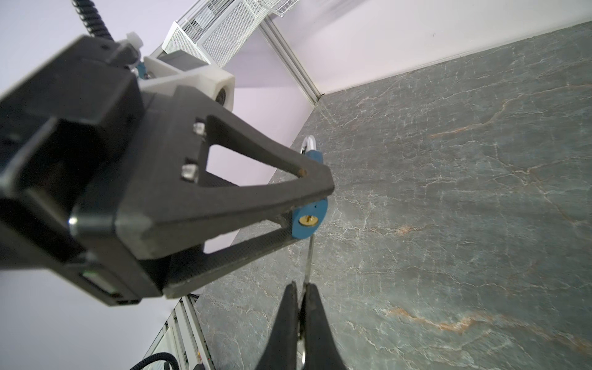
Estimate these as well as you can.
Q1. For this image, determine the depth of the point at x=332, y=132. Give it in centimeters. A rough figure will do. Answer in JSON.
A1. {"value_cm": 56}

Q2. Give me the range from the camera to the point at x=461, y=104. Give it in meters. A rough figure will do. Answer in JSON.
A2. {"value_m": 0.36}

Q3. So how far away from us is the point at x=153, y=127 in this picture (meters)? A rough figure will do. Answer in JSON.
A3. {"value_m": 0.07}

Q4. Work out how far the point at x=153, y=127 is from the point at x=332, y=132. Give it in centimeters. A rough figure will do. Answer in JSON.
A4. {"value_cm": 51}

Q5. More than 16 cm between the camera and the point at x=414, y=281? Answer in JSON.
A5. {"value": true}

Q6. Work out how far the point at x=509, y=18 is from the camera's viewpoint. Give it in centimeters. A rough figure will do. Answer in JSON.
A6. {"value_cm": 36}

